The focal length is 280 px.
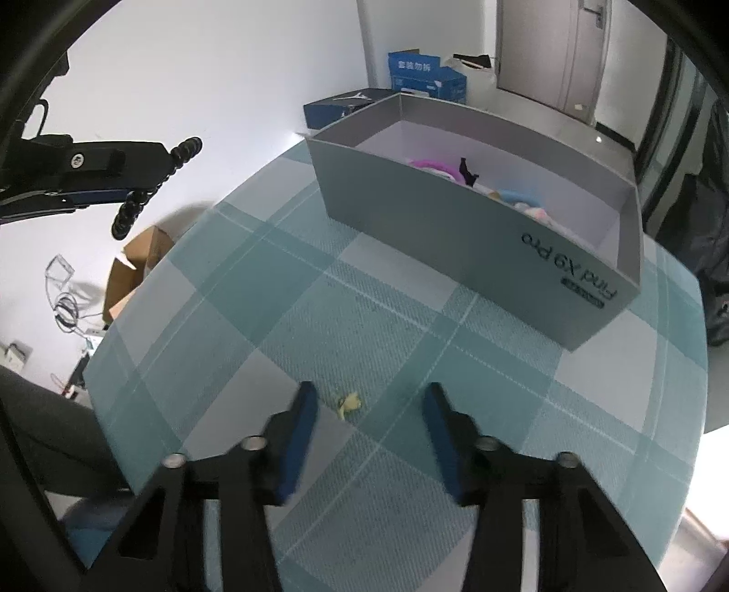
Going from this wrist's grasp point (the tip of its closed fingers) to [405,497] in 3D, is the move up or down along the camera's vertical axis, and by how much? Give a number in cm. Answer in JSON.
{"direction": "down", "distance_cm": 4.3}

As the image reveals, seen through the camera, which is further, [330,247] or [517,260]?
[330,247]

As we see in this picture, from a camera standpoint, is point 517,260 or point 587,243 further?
point 587,243

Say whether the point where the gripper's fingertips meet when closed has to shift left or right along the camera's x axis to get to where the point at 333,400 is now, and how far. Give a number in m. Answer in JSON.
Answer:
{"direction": "left", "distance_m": 0.019}

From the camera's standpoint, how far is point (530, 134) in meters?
0.130

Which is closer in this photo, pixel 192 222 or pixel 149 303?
pixel 149 303

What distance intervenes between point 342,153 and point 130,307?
208 mm

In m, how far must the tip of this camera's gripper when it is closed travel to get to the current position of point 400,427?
0.021

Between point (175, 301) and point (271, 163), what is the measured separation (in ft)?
0.538

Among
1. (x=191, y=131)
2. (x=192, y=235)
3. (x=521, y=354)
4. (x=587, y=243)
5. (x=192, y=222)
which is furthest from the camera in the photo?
(x=192, y=222)

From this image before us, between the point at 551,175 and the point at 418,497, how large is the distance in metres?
0.203

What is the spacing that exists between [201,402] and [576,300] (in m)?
0.196

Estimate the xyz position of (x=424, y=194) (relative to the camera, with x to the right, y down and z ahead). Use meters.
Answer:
(0.024, -0.055, 0.117)

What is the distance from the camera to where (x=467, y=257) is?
0.429ft

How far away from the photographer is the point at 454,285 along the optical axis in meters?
0.152

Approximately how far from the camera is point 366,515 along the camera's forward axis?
101mm

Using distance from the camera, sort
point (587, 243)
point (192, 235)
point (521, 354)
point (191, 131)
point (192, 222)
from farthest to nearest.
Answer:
point (192, 222)
point (191, 131)
point (192, 235)
point (587, 243)
point (521, 354)

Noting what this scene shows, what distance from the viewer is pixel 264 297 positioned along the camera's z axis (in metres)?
0.161

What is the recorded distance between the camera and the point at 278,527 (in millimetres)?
99

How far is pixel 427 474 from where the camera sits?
10.8 centimetres

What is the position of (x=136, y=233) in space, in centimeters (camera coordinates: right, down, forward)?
(-73.6, -25.8, 61.8)

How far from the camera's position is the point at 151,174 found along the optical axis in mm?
69

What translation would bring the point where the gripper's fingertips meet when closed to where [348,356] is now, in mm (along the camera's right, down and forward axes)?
(-13, -16, 9)

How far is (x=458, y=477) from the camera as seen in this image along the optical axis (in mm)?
66

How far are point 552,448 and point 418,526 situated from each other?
7.2 cm

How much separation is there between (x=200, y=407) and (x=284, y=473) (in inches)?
3.81

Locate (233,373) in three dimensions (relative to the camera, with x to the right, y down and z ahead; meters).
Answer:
(-0.077, 0.032, 0.139)
